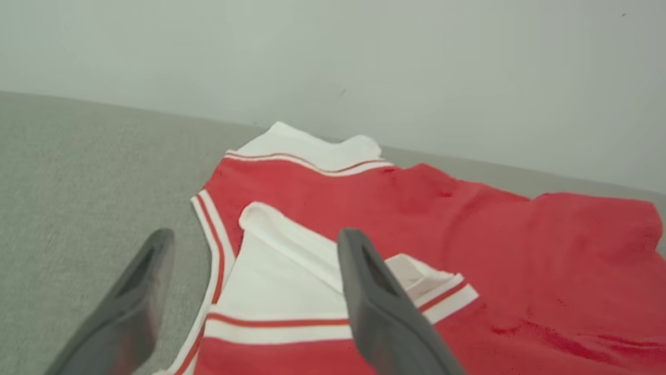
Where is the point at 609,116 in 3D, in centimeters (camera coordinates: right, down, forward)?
(44.5, -11.6, 76.0)

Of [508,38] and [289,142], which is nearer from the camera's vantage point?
[289,142]

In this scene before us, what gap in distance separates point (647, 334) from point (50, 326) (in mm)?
373

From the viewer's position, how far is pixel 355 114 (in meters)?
0.649

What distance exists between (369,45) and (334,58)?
5.0cm

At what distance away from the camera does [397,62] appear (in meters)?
0.621

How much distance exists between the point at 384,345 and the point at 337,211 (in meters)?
0.227

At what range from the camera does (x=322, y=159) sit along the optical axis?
15.24 inches

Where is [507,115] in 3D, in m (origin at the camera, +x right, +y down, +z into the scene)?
(0.270, -0.114, 0.712)

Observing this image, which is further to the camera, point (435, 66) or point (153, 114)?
point (435, 66)

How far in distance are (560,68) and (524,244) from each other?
44.7cm

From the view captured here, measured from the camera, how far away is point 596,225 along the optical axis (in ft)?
1.319

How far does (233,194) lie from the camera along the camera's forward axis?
28.8 cm

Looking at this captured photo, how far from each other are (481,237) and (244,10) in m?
0.400

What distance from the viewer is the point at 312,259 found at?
247 millimetres

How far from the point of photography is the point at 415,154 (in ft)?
1.685

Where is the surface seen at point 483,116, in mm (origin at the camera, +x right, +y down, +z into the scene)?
(230, -112, 703)

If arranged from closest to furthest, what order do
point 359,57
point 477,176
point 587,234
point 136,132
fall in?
point 136,132, point 587,234, point 477,176, point 359,57

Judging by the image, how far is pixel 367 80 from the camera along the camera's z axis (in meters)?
0.625

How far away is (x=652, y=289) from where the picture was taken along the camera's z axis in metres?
0.365

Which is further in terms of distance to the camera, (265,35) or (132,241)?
(265,35)

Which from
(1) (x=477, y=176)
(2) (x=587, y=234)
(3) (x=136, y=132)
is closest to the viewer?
(3) (x=136, y=132)

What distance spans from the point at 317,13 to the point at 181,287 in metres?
0.448
